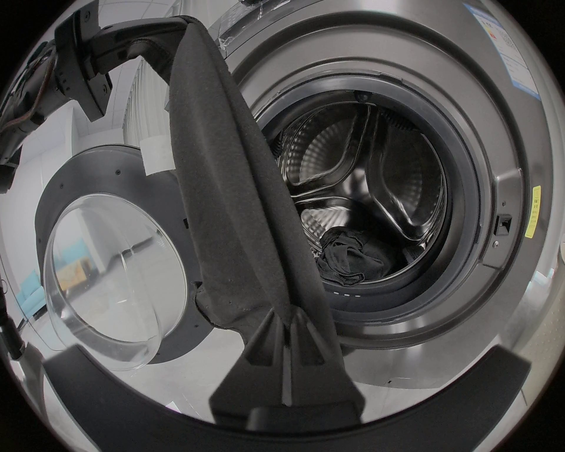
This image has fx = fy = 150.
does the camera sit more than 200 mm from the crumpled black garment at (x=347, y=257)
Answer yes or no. yes
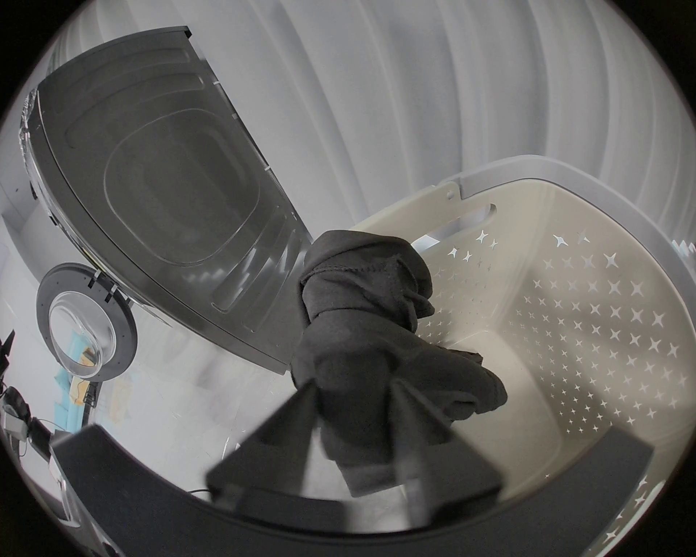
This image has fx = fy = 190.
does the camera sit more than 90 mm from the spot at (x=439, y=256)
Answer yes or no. yes
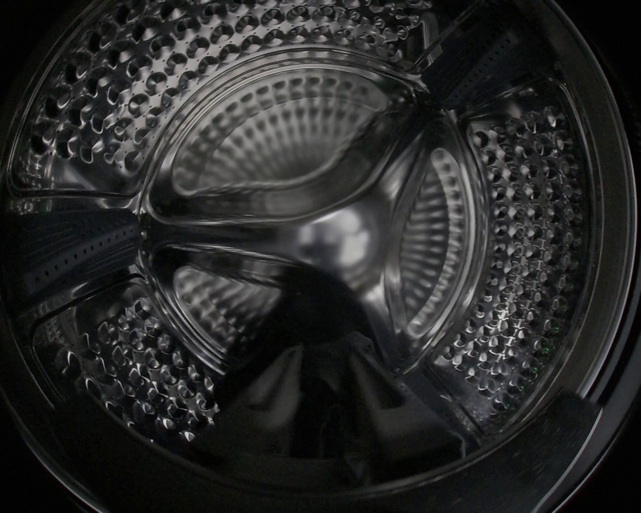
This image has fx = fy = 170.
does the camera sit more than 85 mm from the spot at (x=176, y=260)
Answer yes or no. yes
